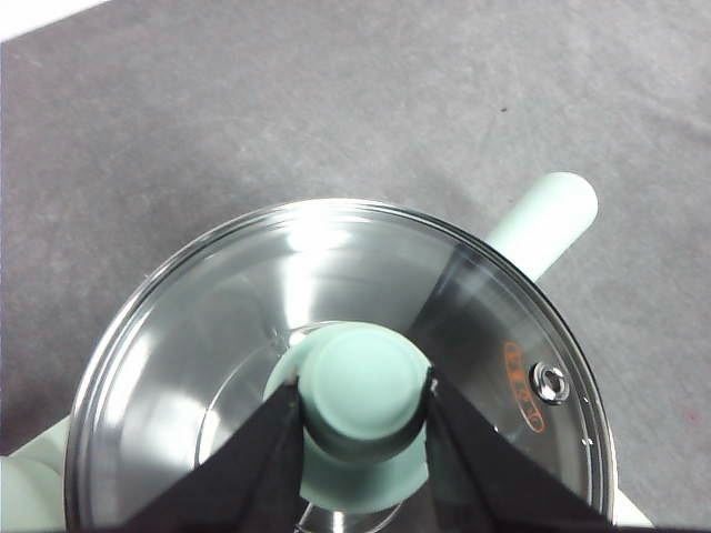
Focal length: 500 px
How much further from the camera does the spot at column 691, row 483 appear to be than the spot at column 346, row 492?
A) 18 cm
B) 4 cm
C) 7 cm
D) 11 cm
A
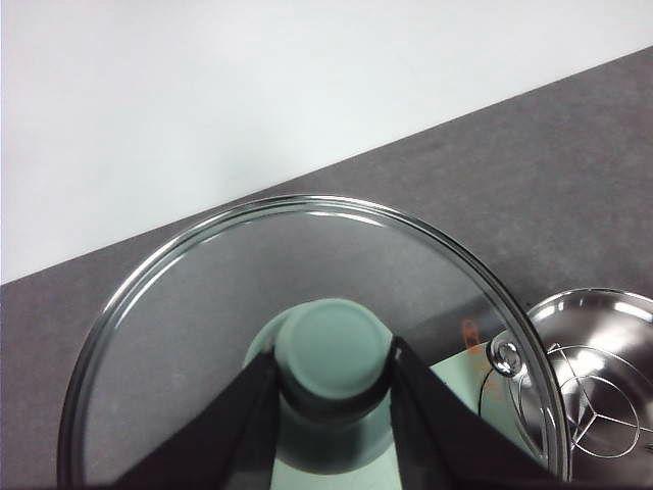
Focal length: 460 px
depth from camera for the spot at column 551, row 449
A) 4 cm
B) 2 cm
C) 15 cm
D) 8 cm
C
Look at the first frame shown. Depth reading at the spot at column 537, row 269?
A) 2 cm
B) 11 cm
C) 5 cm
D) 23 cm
D
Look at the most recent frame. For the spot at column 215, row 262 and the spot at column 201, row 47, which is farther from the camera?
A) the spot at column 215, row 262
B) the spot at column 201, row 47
B
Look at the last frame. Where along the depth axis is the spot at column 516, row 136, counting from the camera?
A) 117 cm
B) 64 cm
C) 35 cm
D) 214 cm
B
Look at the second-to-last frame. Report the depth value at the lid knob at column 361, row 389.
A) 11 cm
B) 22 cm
A
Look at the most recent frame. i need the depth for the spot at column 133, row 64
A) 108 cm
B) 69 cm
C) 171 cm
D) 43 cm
D
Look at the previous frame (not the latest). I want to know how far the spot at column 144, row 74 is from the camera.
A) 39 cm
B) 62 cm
A
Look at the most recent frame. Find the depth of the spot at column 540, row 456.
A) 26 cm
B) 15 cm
B
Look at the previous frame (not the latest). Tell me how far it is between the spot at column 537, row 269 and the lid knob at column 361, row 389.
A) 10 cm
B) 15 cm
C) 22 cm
B
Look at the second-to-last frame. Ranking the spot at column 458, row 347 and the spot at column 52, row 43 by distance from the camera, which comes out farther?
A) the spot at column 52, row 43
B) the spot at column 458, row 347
A
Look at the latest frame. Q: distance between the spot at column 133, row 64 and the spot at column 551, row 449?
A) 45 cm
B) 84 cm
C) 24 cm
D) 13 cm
A
